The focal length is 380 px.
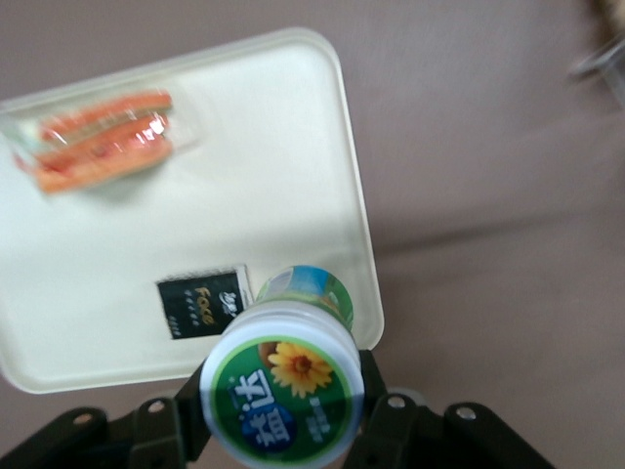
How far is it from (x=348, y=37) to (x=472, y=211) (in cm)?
16.9

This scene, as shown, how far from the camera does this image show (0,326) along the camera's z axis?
377mm

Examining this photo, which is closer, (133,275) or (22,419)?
(133,275)

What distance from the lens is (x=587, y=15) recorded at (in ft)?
0.870

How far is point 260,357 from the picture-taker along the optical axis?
122 mm

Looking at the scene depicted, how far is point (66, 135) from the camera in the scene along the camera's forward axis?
11.36 inches

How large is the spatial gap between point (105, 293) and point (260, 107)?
0.229 metres

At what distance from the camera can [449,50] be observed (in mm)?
283

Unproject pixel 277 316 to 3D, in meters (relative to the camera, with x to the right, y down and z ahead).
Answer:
(-0.013, 0.027, 0.125)

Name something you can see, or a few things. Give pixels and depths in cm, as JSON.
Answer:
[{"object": "green gum", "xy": [283, 391], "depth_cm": 12.3}, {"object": "tray", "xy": [341, 146], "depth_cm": 30.4}, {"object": "wrapped sandwich", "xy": [103, 138], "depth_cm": 29.1}, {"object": "small black packet", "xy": [200, 304], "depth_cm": 32.0}]

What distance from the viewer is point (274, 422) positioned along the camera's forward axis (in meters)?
0.125

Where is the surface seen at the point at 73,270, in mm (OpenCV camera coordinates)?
(-232, 34, 356)

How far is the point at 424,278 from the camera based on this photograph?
32.1cm

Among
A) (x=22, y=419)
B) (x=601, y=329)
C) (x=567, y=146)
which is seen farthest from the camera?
(x=22, y=419)

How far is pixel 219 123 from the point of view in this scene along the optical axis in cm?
31.2

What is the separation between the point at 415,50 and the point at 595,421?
352 millimetres

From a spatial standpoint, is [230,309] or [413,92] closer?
[413,92]

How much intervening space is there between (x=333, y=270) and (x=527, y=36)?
23.2cm
